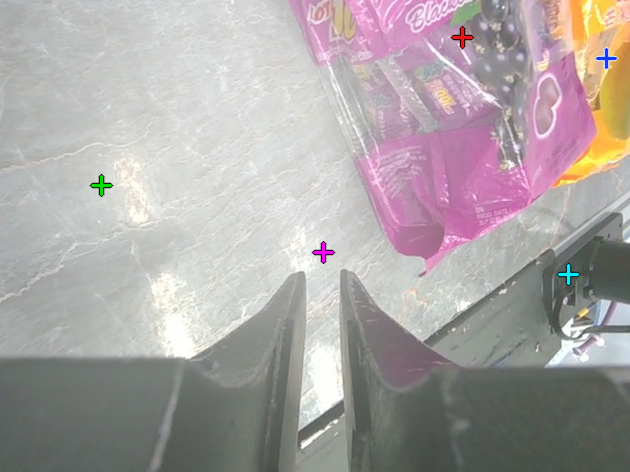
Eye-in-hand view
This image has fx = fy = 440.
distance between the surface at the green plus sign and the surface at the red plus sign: 155 mm
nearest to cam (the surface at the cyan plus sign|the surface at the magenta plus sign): the surface at the magenta plus sign
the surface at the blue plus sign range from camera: 277 mm
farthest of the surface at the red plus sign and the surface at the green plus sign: the surface at the red plus sign
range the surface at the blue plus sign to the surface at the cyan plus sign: 218 mm
